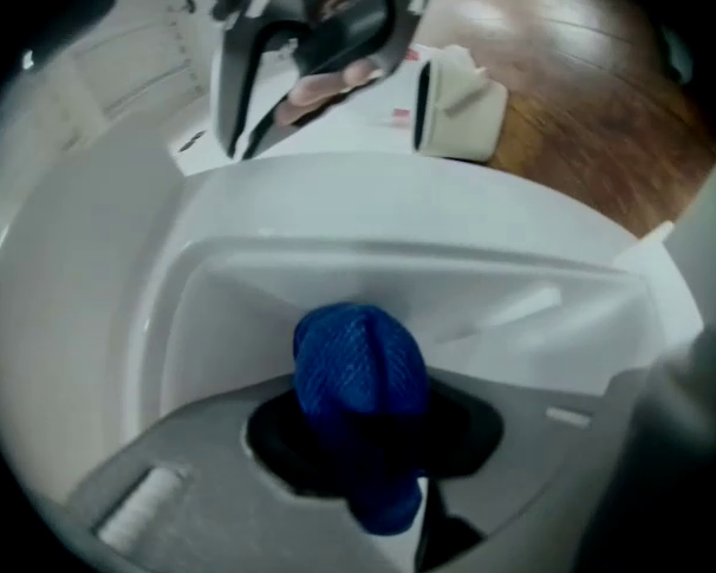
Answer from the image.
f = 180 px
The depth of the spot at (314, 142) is 0.528 m.
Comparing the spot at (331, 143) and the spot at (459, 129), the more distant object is the spot at (331, 143).
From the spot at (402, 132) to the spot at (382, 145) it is 0.091 m.
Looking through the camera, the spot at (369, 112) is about 0.508 m away.
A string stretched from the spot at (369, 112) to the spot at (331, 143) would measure 0.206 m.
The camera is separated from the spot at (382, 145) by 0.491 m.
